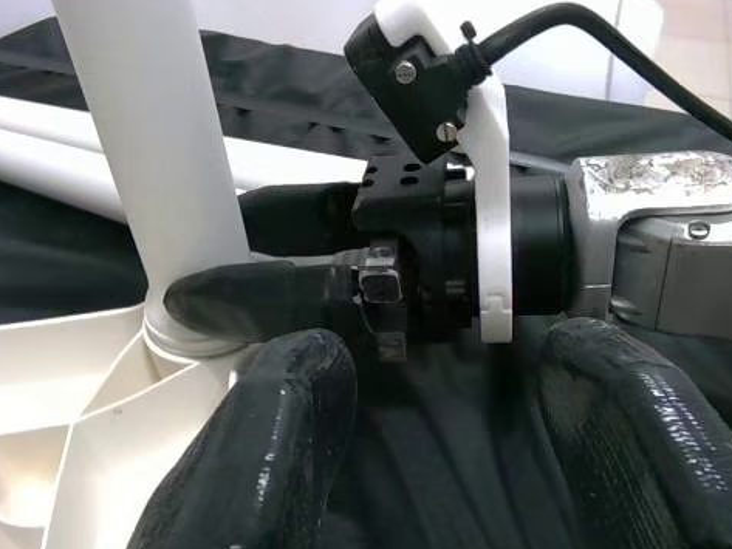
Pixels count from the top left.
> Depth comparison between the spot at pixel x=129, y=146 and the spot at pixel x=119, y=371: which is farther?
spot at pixel x=119, y=371
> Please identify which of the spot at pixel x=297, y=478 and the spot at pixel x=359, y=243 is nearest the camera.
spot at pixel x=297, y=478
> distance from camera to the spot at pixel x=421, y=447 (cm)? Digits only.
23.8
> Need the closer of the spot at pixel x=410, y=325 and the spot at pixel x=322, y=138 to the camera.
spot at pixel x=410, y=325
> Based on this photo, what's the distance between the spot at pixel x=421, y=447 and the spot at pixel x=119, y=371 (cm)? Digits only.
11.5
